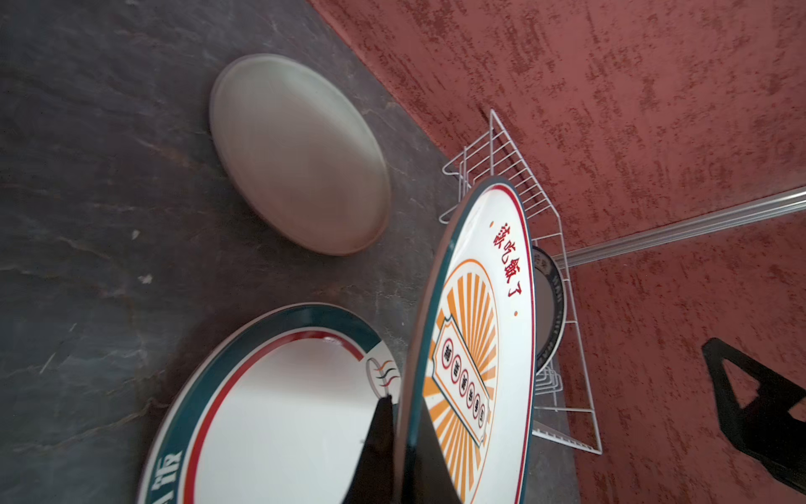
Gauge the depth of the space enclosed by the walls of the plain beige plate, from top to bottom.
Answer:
About 1.6 centimeters
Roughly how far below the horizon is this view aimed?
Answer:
About 38°
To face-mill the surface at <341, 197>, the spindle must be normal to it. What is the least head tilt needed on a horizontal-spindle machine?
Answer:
About 88°
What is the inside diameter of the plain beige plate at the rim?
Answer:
About 19.0 centimeters
